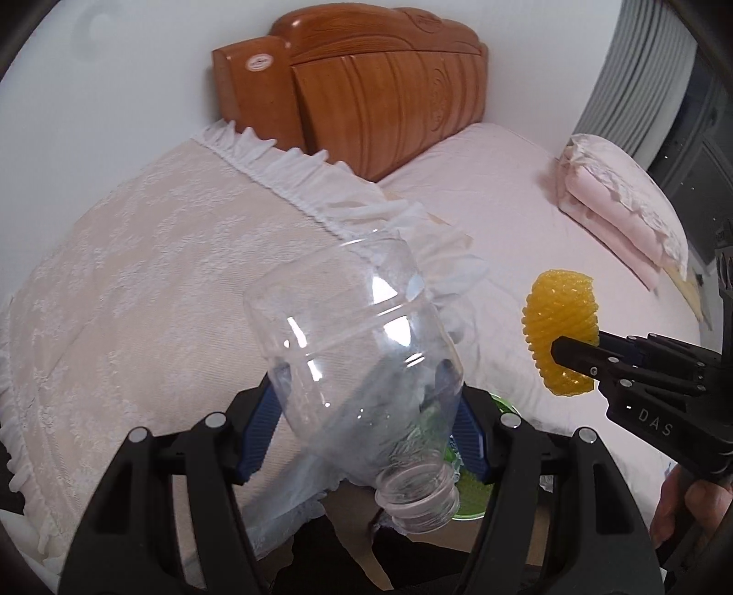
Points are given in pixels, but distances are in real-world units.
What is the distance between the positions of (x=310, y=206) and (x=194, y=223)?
0.16m

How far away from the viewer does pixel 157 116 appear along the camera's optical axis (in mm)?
355

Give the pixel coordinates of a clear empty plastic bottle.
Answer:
(358,366)

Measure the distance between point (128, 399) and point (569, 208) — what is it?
1.37m

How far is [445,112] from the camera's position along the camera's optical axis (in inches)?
35.98

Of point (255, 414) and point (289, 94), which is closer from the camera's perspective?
point (255, 414)

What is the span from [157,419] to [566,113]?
74.81 inches

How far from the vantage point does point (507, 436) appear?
0.07m

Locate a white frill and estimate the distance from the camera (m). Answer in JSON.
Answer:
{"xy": [294, 177], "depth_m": 0.358}

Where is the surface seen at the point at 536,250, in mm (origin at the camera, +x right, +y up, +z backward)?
(563, 155, -775)

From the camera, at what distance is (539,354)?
0.15 meters

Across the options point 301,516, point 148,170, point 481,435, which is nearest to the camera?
point 481,435

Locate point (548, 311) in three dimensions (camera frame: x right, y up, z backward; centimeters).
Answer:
(11.4, -0.8, -14.6)

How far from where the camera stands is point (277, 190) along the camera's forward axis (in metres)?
0.35

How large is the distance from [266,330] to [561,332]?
16.3cm

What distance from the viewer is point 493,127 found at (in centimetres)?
128.1

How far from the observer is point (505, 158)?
42.41 inches

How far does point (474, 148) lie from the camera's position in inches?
42.54

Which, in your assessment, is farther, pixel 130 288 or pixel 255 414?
pixel 130 288
